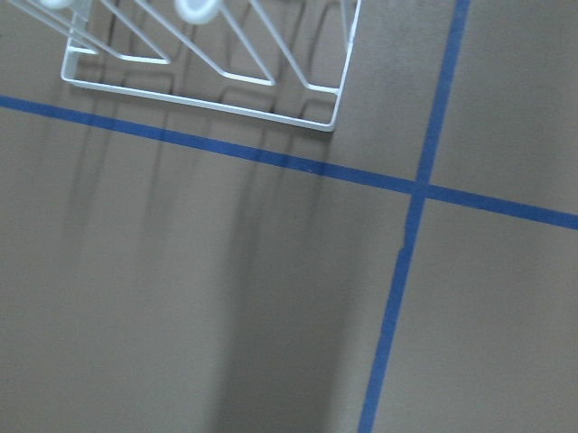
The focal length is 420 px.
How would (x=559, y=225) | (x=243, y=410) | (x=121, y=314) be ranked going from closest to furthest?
(x=559, y=225)
(x=243, y=410)
(x=121, y=314)

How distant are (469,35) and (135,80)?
0.853 feet

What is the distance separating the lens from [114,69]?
0.345m

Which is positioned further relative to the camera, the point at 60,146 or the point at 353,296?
the point at 60,146

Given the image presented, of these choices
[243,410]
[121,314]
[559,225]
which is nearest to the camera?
[559,225]

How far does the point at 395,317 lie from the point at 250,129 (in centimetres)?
17.8

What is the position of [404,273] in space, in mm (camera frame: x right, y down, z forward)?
(82, 42, 302)

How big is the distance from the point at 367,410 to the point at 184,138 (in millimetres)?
249

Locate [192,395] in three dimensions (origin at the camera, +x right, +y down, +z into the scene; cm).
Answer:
(-7.6, 14.1, 32.5)

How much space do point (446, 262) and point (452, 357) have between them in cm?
6.7

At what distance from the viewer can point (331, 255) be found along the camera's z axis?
311 millimetres

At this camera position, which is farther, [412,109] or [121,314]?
[121,314]

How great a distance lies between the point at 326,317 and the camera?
1.016 feet

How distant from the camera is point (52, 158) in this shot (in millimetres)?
355

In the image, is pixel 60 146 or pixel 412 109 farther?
pixel 60 146

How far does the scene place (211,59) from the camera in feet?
1.089

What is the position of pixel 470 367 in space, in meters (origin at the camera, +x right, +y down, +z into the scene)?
(0.126, 0.107, 0.291)

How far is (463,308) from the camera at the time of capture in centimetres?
29.4

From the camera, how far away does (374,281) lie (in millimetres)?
305

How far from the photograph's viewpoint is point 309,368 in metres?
0.310

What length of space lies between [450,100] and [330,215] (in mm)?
119

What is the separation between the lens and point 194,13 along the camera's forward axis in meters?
0.167

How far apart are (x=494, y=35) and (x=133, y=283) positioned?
1.088 feet
